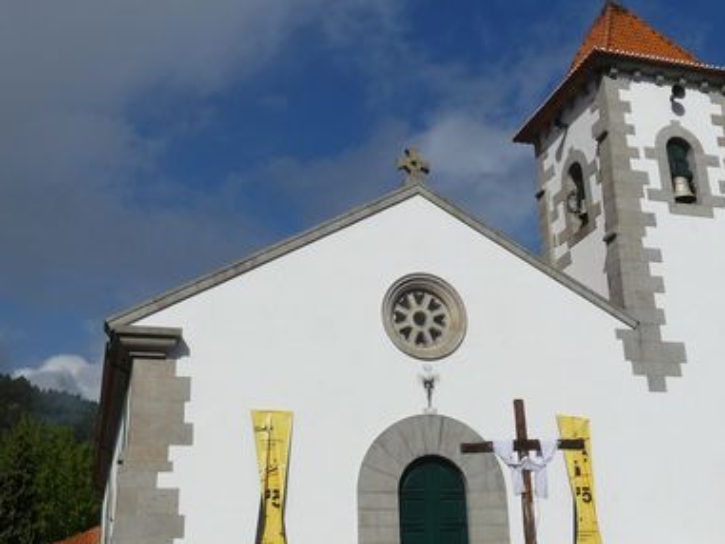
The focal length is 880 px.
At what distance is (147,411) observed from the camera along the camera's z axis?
16491 mm

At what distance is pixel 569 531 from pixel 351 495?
4.75 m

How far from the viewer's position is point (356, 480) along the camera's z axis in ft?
57.0

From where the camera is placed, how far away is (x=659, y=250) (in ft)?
72.5

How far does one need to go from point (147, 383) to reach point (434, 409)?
5.81 meters

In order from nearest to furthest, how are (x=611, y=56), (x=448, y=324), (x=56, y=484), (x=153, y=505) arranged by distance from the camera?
(x=153, y=505), (x=448, y=324), (x=611, y=56), (x=56, y=484)

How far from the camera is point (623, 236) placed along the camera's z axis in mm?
21920

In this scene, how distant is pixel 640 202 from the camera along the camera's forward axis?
74.2 feet

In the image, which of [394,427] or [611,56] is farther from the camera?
[611,56]

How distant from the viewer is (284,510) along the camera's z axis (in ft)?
54.6

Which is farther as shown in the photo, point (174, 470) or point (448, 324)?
point (448, 324)

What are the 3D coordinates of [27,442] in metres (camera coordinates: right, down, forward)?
(-19.93, 10.22, 53.77)

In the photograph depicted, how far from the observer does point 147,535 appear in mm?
15786

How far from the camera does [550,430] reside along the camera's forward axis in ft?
61.5

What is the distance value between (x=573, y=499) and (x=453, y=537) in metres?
2.76

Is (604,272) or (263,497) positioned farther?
(604,272)

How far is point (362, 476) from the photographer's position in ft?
57.1

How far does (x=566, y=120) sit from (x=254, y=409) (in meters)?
14.0

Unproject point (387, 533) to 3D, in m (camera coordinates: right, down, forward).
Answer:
(0.50, 5.11, 17.11)

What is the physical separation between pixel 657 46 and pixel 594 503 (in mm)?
14403

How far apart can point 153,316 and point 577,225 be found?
42.3 feet

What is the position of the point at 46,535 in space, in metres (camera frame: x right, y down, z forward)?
(-18.86, 15.85, 53.83)

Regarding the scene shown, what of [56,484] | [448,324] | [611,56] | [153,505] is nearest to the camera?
[153,505]
